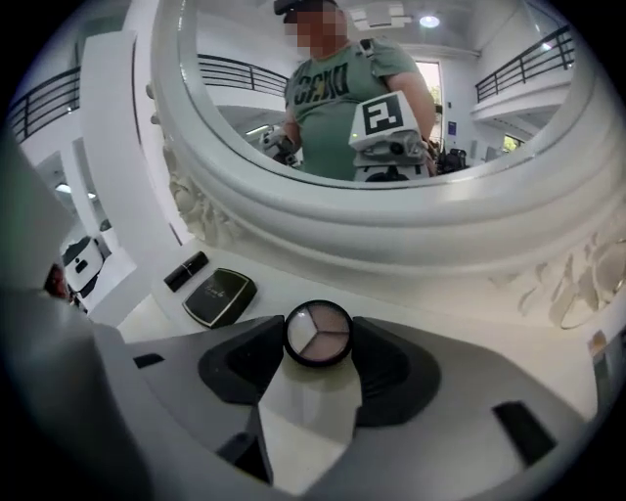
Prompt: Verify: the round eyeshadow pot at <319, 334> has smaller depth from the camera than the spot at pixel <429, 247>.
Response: No

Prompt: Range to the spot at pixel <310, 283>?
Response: The z-distance from the camera to the spot at pixel <310, 283> is 16.1 centimeters.

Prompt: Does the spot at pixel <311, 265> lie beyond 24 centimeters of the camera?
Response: No

